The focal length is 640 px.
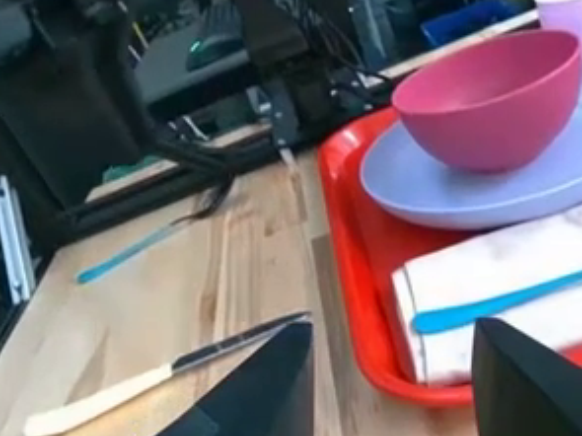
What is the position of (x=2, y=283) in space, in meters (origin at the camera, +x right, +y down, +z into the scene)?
(-0.354, 0.081, 0.808)

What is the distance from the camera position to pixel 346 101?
2.485ft

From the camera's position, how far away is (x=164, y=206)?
2.560 feet

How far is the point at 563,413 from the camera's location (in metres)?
0.068

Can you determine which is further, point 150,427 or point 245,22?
point 245,22

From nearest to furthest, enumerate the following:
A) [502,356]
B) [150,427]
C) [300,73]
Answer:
[502,356], [150,427], [300,73]

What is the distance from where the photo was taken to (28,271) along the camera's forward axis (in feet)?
2.407

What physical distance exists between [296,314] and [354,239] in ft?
0.262

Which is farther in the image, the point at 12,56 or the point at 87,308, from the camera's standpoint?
the point at 87,308

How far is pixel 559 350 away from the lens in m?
0.319

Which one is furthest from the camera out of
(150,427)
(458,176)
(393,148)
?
(393,148)

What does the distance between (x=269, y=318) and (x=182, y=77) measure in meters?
0.746

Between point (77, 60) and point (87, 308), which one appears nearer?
point (77, 60)

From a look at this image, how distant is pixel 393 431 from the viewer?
33.6 cm

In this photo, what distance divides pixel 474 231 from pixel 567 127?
0.136m

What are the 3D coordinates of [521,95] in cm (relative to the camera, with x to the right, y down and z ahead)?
(15.7, -8.3, 42.8)

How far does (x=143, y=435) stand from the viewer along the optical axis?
0.421 meters

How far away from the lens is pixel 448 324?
37.3 cm

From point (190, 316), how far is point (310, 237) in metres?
0.123

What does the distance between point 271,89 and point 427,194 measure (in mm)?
318

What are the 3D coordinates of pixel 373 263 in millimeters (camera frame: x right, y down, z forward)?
(63, 35, 483)

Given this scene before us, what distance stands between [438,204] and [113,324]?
0.991 ft

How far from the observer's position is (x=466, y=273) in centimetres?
40.4
